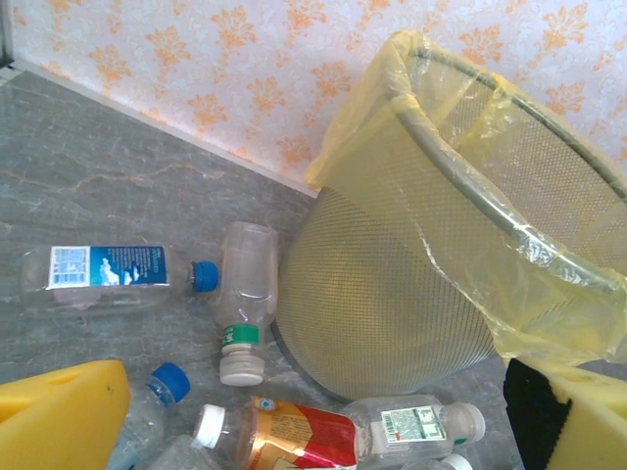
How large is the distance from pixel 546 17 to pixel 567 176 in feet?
0.689

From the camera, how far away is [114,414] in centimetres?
9.0

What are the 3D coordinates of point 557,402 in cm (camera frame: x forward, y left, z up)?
(7.3, -4.8, -3.2)

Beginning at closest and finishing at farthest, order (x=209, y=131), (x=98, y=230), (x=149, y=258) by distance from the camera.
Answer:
(x=149, y=258), (x=98, y=230), (x=209, y=131)

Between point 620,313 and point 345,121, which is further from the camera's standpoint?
point 345,121

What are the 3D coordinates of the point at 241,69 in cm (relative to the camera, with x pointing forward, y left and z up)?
(52.4, 9.2, 22.8)

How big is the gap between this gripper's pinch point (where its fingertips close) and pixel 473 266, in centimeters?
16.1

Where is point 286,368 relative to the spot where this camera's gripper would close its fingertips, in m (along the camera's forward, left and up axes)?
(0.311, 0.025, -0.105)

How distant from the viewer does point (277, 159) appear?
0.617m

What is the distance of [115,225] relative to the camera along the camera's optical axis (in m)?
0.419

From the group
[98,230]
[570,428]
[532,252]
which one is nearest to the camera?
[570,428]

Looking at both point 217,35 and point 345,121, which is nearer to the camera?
point 345,121

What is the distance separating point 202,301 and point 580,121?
55.3 cm

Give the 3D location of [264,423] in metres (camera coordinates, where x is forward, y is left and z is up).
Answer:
(0.303, 0.035, -0.148)

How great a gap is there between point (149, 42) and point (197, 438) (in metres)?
0.484

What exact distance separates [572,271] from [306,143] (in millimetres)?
447

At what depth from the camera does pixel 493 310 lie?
9.25 inches

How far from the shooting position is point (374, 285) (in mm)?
294

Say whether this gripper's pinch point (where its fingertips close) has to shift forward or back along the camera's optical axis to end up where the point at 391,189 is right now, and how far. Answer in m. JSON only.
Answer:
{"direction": "forward", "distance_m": 0.149}

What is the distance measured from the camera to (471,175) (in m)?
0.210

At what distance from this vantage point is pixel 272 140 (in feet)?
1.949

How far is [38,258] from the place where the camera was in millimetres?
313

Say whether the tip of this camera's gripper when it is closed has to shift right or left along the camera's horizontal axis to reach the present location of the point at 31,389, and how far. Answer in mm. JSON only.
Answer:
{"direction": "left", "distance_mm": 56}

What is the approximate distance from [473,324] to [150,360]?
27.6 cm

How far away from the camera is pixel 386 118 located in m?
0.237

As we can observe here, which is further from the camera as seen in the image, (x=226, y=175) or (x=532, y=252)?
(x=226, y=175)

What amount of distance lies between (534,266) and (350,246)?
0.136 m
